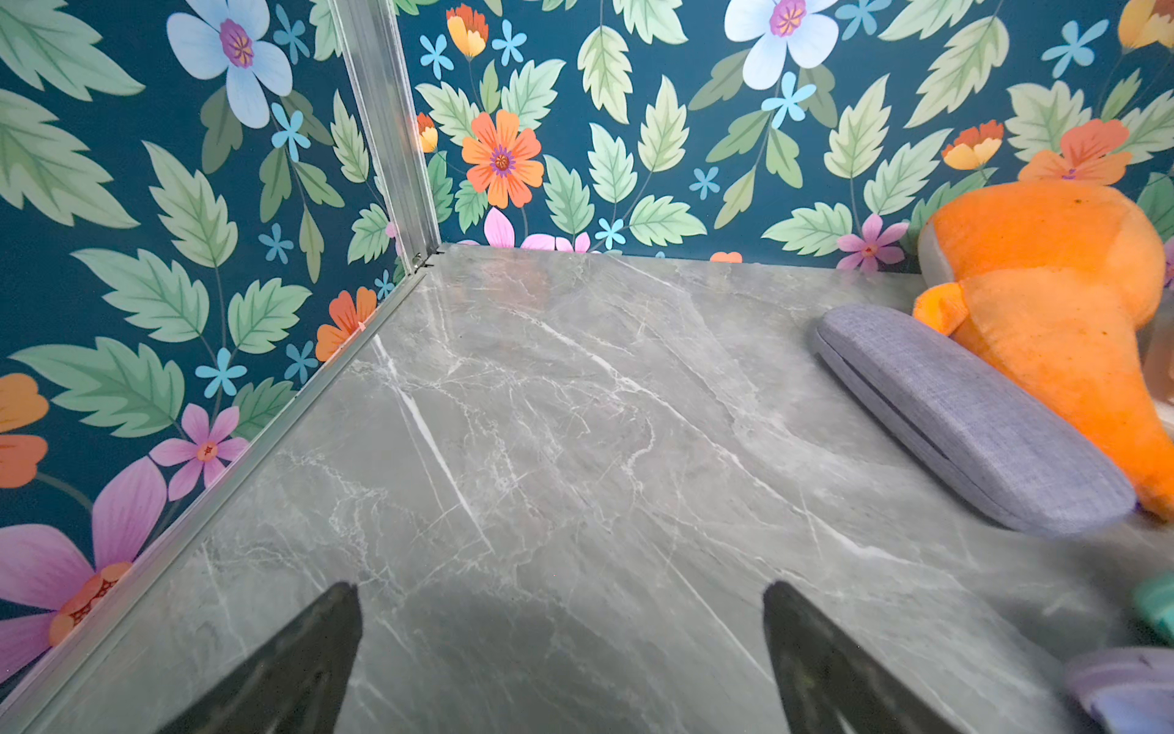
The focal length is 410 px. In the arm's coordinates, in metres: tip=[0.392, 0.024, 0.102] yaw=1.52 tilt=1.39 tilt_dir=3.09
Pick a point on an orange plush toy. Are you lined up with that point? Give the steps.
Orange plush toy: pixel (1045, 258)
Spot straight below the gripper: (572, 730)
Error right in the picture ≈ 0.290 m
Error up in the picture ≈ 0.189 m
Picture right, in the arm's axes = (cos(yaw), sin(yaw)) = (cos(1.52), sin(1.52)) = (0.051, 0.999)
Picture up, in the arm's axes = (-sin(yaw), cos(yaw)) = (-0.999, 0.051)
Move = error right · picture right + error up · picture up = 0.290 · (0.051, 0.999) + 0.189 · (-0.999, 0.051) = (-0.174, 0.299) m
New position = tip + move = (0.392, 0.024) + (-0.174, 0.299) = (0.218, 0.323) m
Distance to move = √((-0.174)² + 0.299²) = 0.346 m
Lined up (within 0.02 m)? 0.346 ≥ 0.02, so no
